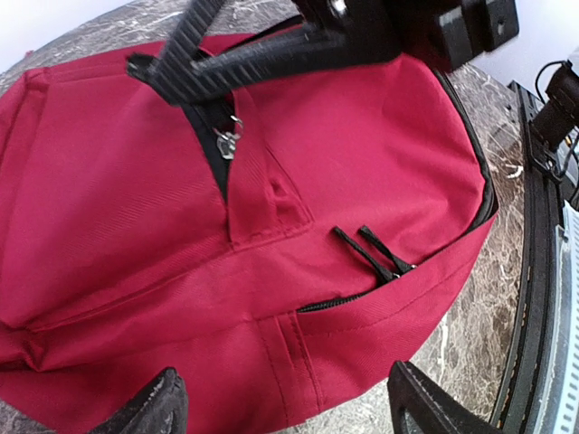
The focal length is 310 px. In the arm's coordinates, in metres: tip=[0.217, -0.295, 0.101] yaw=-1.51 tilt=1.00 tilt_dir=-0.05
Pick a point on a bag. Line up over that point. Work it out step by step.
Bag: at (282, 285)
Spot straight below the gripper: (269, 387)
Offset right in the image ≈ 0.004 m
Offset up in the image ≈ 0.049 m
Image right, in the arm's axes = (cos(yaw), sin(yaw)) = (cos(-1.51), sin(-1.51)) = (0.061, -0.998)
Image up, in the arm's axes = (-sin(yaw), cos(yaw)) = (0.998, 0.061)
Move = offset right · image right + offset up · image up = 0.004 · (0.061, -0.998) + 0.049 · (0.998, 0.061) = (0.049, -0.001) m
New position = tip + move = (0.217, -0.295) + (0.049, -0.001) = (0.266, -0.296) m
Distance to move = √(0.049² + (-0.001)²) = 0.049 m
Lined up to begin with (within 0.02 m)? 0.049 ≥ 0.02, so no
